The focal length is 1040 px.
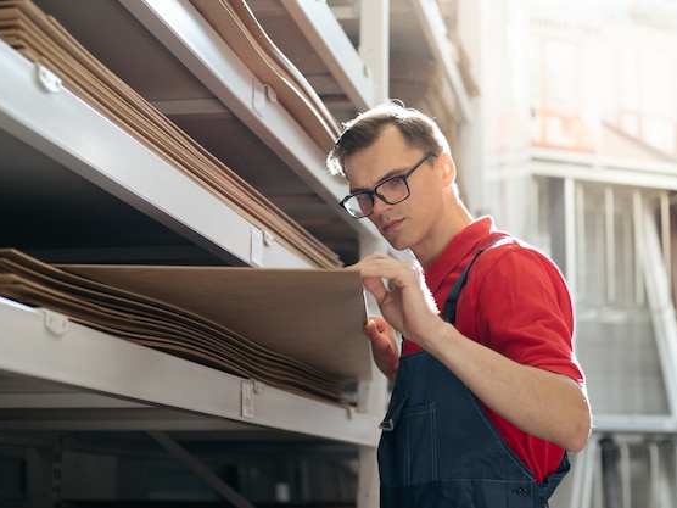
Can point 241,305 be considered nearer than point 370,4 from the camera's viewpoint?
Yes

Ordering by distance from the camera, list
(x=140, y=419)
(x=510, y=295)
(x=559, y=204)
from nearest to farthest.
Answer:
(x=510, y=295) → (x=140, y=419) → (x=559, y=204)

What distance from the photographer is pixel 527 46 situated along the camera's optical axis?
532cm

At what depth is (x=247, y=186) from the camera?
1771 millimetres

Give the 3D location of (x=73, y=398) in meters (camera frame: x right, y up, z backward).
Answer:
(-0.39, -0.22, -1.55)

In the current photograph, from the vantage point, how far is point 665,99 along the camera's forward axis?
5.50 m

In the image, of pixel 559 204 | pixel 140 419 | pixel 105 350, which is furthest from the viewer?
pixel 559 204

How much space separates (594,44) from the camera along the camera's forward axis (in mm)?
5417

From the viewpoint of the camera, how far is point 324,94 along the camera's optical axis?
240 cm

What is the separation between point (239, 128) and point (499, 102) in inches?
117

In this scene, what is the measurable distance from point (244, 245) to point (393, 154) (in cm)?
29

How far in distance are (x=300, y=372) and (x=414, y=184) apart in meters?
0.47

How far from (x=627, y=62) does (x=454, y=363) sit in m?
4.45

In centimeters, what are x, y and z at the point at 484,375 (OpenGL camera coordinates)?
(19, -16, -136)

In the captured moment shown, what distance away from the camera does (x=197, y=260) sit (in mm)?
2204

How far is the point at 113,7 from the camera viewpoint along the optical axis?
146cm

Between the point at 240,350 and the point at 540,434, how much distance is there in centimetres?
52

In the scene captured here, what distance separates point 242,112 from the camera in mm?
1680

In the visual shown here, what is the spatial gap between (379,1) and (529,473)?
145cm

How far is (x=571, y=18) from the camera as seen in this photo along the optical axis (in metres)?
5.42

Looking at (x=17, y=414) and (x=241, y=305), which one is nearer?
(x=241, y=305)

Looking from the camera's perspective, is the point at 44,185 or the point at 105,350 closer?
the point at 105,350

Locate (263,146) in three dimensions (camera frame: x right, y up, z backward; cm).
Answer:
(-15, 21, -207)
